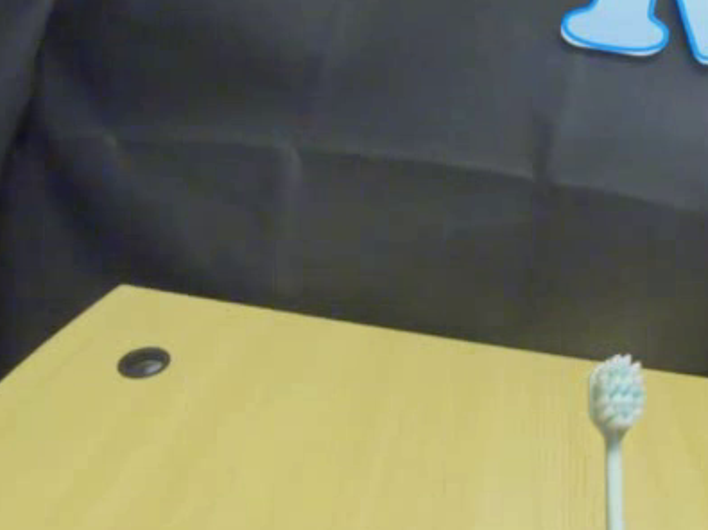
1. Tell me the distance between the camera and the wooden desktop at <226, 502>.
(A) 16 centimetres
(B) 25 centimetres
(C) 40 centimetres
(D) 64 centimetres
(C) 40 centimetres
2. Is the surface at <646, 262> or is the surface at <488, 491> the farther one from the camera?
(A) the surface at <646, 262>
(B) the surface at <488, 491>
(A) the surface at <646, 262>
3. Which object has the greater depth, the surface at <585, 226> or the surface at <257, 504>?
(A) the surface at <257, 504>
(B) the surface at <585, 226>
(B) the surface at <585, 226>
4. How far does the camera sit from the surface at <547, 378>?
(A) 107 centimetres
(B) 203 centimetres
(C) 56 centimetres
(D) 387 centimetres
(C) 56 centimetres
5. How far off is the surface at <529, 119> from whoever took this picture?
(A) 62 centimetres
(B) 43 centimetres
(A) 62 centimetres
